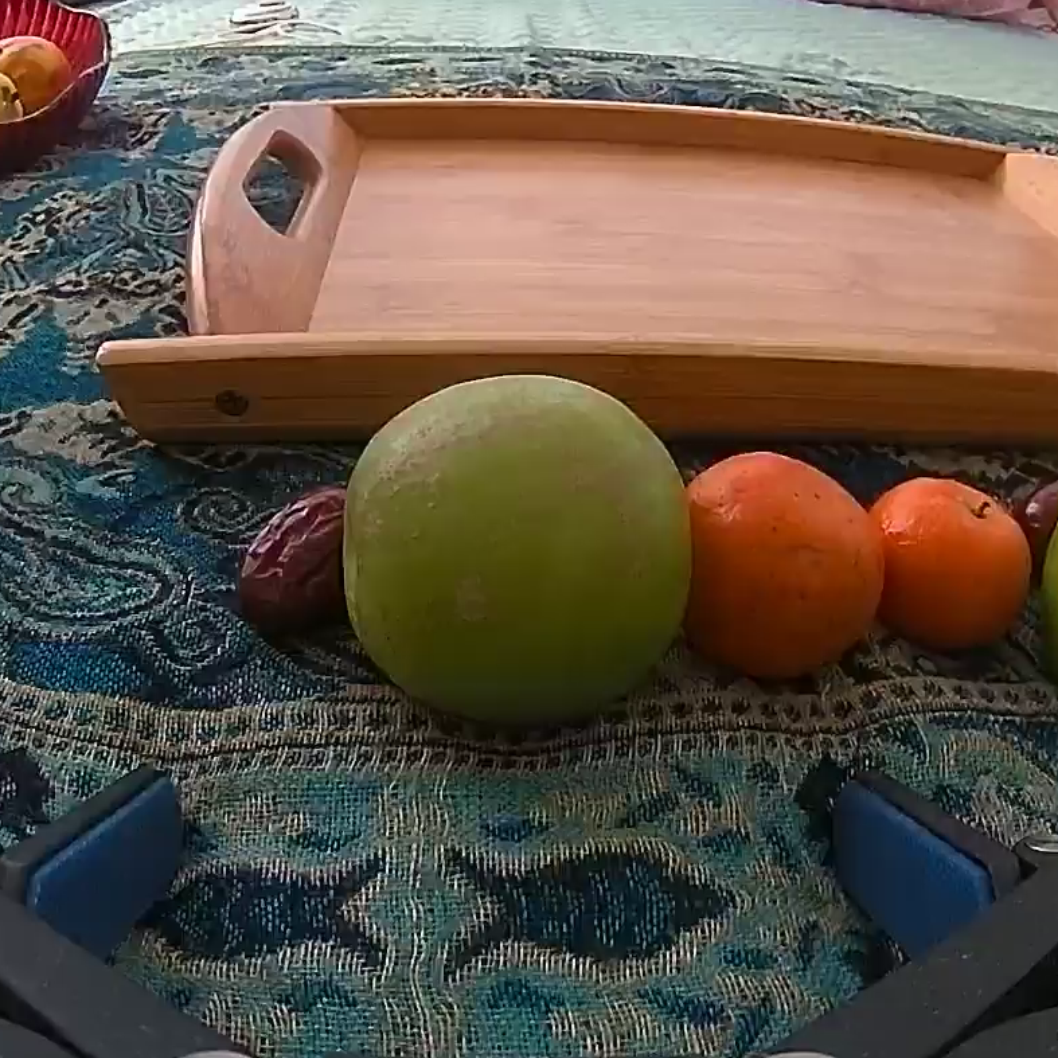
Input: If the small orange fruit at column 784, row 554 were nudged slightly to the right from the camera's view, would the small orange fruit at column 784, row 554 and the green fruit at column 515, row 518 end up closer together or further apart?
Output: further apart
Input: Suppose the robot wants the wooden tray at column 746, row 276 to leave its view as fast as possible. Should it rotate the camera left or right?
Output: left
Input: From the camera's view, which of the two is not the leftmost: the small orange fruit at column 784, row 554 or the green fruit at column 515, row 518?
Output: the small orange fruit
